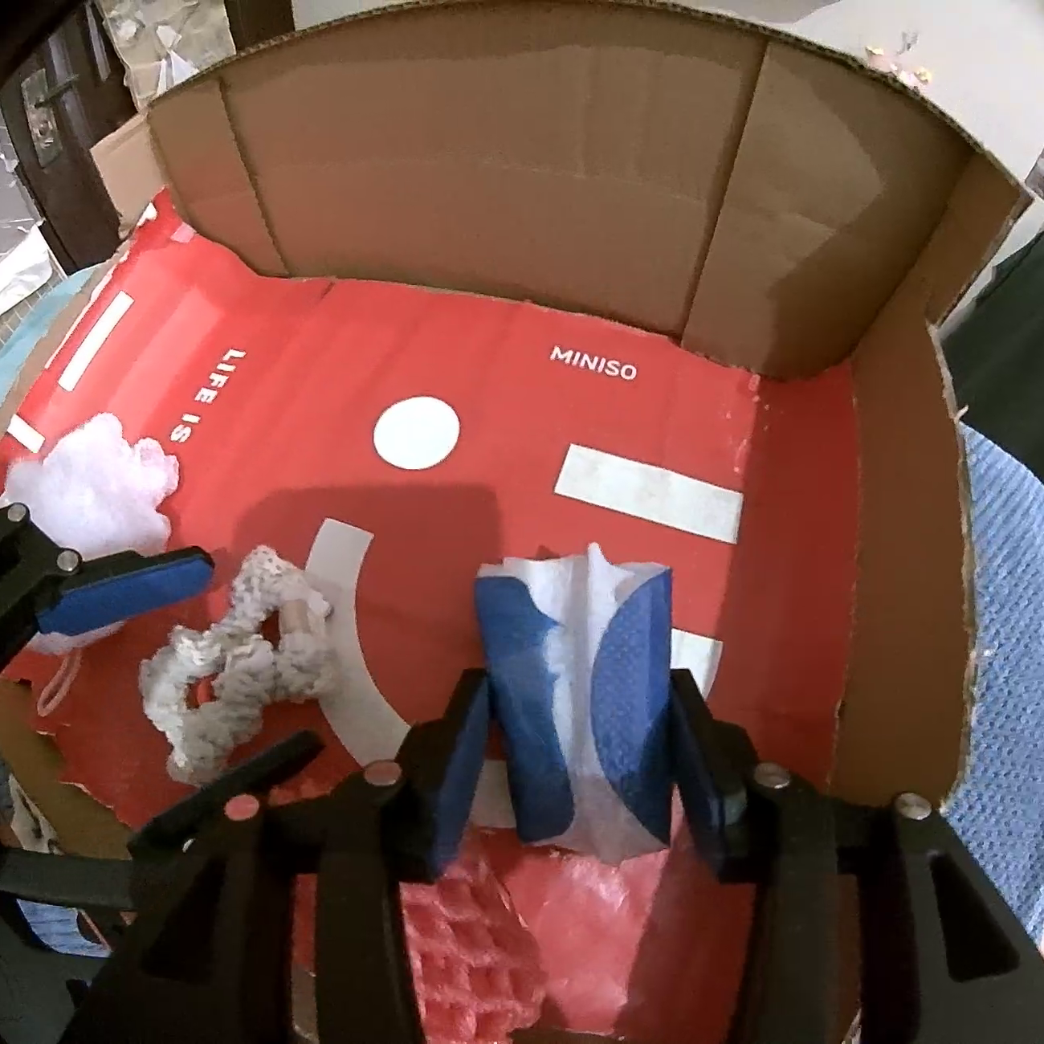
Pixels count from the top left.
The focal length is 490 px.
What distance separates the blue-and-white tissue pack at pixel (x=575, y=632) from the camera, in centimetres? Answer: Approximately 11.0 cm
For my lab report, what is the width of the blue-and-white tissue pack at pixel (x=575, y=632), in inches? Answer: Approximately 1.6 in
